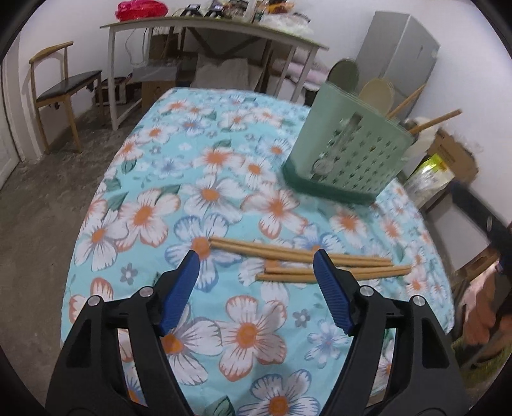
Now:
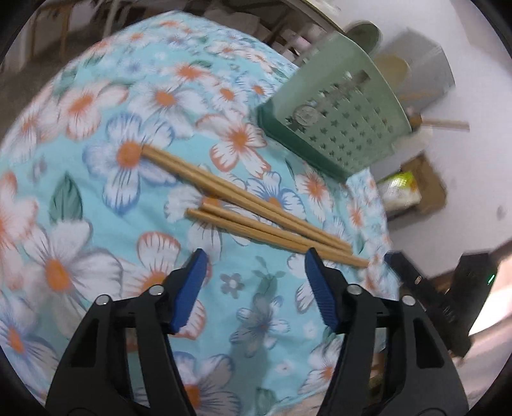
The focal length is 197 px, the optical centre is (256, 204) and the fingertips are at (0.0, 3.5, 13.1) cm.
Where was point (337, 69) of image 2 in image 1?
[333, 119]
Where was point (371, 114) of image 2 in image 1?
[375, 143]
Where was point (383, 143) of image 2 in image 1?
[394, 160]
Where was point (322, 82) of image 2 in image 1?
[325, 135]
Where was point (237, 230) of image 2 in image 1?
[295, 279]
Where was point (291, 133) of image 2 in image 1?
[315, 184]
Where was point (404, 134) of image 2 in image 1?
[409, 146]
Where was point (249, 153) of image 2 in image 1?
[288, 216]
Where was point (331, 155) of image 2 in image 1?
[354, 188]
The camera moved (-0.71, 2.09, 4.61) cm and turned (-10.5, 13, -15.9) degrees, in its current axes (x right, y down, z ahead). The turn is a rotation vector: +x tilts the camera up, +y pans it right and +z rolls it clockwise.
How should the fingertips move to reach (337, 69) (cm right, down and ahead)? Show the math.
Match in image 1: (333, 119)
Lens distortion: too large to triangulate
Estimated depth: about 13.8 cm
Right of the camera: about 7.3 cm
Down from the camera: about -12.3 cm
Offset = (right, down, depth) - fingertips = (7.3, -12.3, 13.8) - (0.0, 3.5, 13.1) = (7.3, -15.8, 0.7) cm
Between the fingers? no
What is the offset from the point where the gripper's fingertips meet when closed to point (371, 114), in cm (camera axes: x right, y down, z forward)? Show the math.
Match in image 1: (375, 143)
Lens distortion: noticeable, but triangulation still works here
With the camera's turn undone = (375, 143) rotated by (10.5, -13, 15.9) degrees = (341, 139)
Disparity in x = 341 - 371 = -30 px
Pixels from centre = 341 - 256 = 85 px
Depth = (focal length * move right - pixels from centre * move ahead) / disparity = (197 * (-0.71) - 85 * 4.61) / (-30) = (-139.87 - 391.85) / (-30) = -531.72 / (-30) = 17.7 cm
Right of the camera: about 12.9 cm
Down from the camera: about -10.1 cm
Offset = (right, down, depth) - fingertips = (12.9, -10.1, 17.7) - (0.0, 3.5, 13.1) = (12.9, -13.6, 4.6) cm
Between the fingers? no
